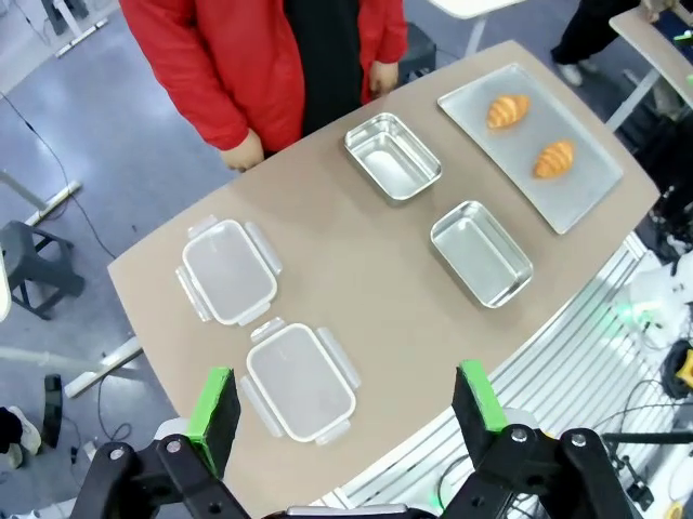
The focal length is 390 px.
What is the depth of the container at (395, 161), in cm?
78.9
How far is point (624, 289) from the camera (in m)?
0.83
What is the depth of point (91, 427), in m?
1.42
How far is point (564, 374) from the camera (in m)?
0.78
